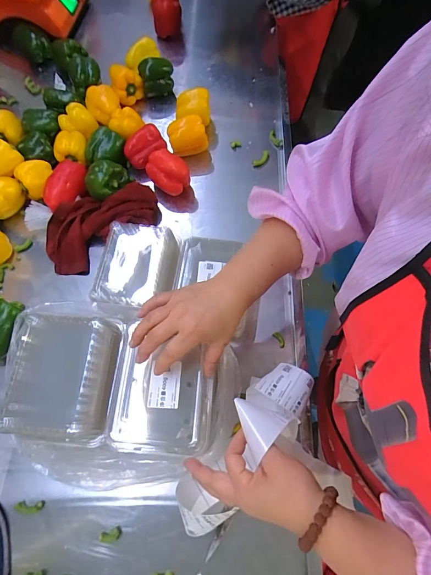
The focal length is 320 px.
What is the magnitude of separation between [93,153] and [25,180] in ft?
0.48

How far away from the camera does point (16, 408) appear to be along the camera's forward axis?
0.40 meters

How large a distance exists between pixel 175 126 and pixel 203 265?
346mm

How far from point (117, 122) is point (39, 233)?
0.29 m

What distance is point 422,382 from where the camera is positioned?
0.21m

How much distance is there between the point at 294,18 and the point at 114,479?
1089 mm

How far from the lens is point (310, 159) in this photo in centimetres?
36.4

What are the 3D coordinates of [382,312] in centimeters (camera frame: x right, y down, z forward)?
(13.5, 2.0, 26.0)

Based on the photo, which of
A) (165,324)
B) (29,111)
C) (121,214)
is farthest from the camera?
(29,111)

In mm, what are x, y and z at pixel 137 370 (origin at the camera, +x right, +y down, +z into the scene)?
(-106, 112, 436)

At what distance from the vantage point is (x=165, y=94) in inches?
31.77

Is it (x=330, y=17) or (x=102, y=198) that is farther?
(x=330, y=17)

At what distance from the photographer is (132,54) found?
77.8 centimetres

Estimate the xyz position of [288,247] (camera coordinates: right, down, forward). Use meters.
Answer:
(0.090, -0.050, 0.395)

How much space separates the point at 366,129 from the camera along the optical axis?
0.33 meters

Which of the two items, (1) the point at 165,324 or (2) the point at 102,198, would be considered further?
(2) the point at 102,198

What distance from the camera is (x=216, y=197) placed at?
0.69m

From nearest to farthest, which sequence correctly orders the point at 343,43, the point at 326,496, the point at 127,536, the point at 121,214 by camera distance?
the point at 326,496 < the point at 127,536 < the point at 121,214 < the point at 343,43

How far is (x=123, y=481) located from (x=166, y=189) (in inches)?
20.84

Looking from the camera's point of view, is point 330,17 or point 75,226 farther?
point 330,17

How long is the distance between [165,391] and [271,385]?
0.16 meters

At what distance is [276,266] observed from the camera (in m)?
0.40

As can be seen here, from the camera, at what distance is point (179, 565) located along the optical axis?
446 mm
